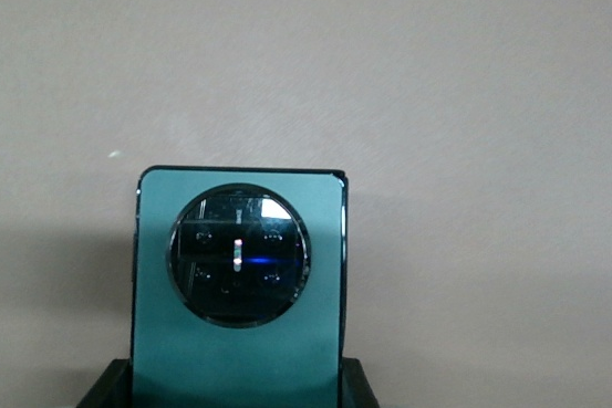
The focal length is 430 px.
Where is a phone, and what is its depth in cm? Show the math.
Pixel: (239, 280)
Edges: (133, 319), (343, 325)
Span in the image = √((343 - 133)² + (325 - 319)²) = 210 px
Physical span ≈ 6.7 cm
Distance from the camera = focal length × physical span / span in the image = 430 × 6.7 / 210 = 13.7 cm
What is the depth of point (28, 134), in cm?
16.8
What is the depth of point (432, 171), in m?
0.184
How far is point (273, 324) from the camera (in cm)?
13.5
